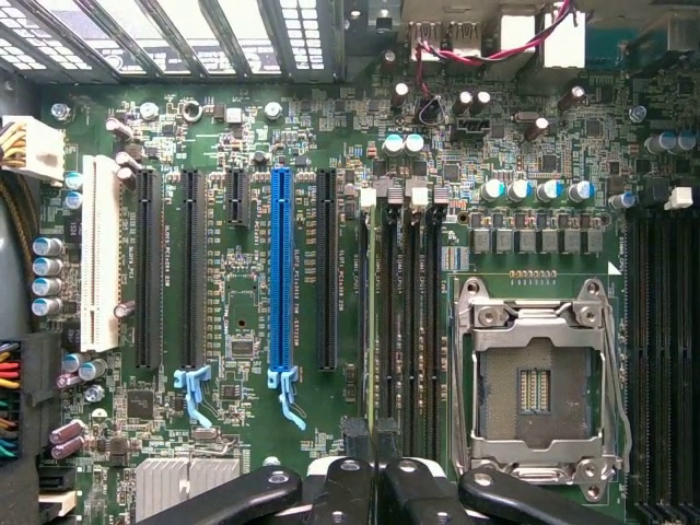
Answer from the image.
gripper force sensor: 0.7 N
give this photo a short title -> gripper working over a computer motherboard
How far away from the viewer does the metal-framed CPU socket located at column 537, row 382 sit? In mm, please. Answer in a sentence. -> As far as I can tell, the metal-framed CPU socket located at column 537, row 382 is 200mm from the camera.
How distant is the bright-blue slot strip located at column 282, row 273 from the metal-framed CPU socket located at column 537, row 382? In mm, please. Answer in a sentence. -> The straight-line distance between the metal-framed CPU socket located at column 537, row 382 and the bright-blue slot strip located at column 282, row 273 is 128mm.
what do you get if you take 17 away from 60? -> 43
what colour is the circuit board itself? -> green
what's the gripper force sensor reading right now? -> 0.7 N
For this image, is pixel column 401, row 72 less than 300mm away from the camera? True or false? -> True.
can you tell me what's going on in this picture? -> a black gripper reaches in from the bottom over a computer motherboard with expansion slots, memory slots and a metal-framed cpu socket.
Give the depth of the bright-blue slot strip located at column 282, row 273 relative to the camera. In mm, please. Answer in a sentence. -> The range from the camera to the bright-blue slot strip located at column 282, row 273 is 196mm.
